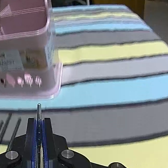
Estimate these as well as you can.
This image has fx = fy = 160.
estimated depth of point 79,124 (mm): 205
depth reading for point 5,80 (mm): 212
point 2,74 camera range (mm): 204
depth difference (point 160,146 farther than point 47,127) (mm): 75
point 57,20 depth estimate (mm): 427
camera depth of point 69,120 (mm): 208
point 47,127 distance from point 69,120 (mm): 106
line length point 79,124 to point 57,20 (mm): 327
